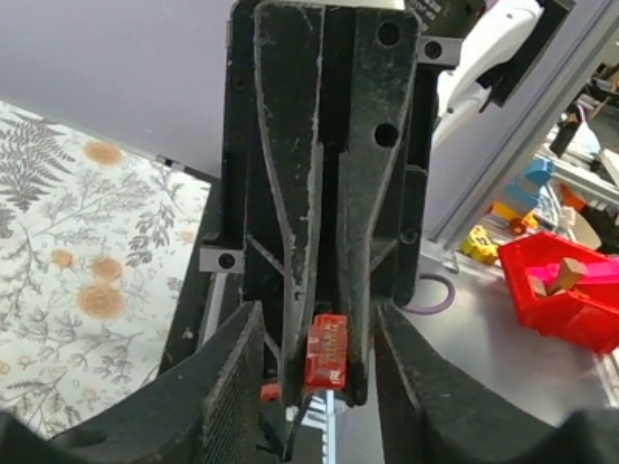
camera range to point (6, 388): 19.2 inches.
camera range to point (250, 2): 8.4 inches.
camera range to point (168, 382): 3.9 inches.
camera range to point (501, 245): 35.3 inches.
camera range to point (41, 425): 18.7 inches.
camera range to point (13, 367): 19.7 inches.
